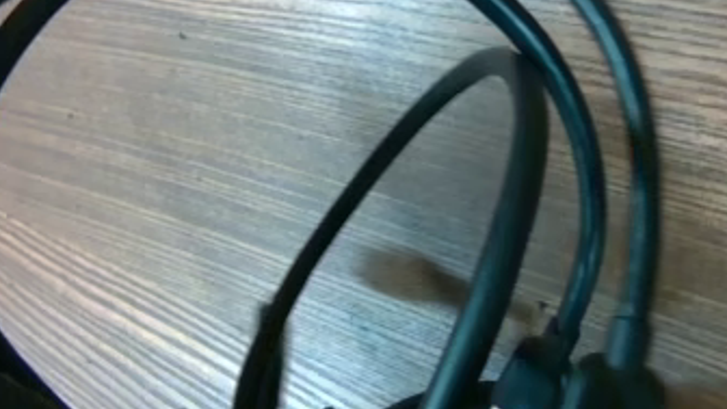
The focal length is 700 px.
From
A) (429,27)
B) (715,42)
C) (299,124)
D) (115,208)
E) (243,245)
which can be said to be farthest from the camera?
(115,208)

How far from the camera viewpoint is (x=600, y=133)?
0.187 meters

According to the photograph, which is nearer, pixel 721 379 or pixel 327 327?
pixel 721 379

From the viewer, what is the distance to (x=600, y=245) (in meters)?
0.180

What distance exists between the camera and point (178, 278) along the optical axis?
31.5 centimetres

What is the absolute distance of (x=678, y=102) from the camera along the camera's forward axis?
0.173 meters

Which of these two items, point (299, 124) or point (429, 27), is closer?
point (429, 27)

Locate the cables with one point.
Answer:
[645, 208]

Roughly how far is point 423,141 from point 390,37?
0.035m

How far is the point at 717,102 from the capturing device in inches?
6.56

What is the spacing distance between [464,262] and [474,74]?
0.197 ft

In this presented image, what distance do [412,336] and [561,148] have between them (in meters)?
0.085

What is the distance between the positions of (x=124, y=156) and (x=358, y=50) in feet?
0.451

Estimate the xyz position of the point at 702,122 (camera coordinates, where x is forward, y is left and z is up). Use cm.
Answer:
(17.0, -8.7, 2.1)

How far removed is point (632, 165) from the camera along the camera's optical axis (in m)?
0.180

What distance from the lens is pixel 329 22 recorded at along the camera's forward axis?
0.795 ft

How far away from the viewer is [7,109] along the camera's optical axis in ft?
1.241

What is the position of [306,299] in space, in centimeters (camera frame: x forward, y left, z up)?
(26.8, 2.0, -3.5)
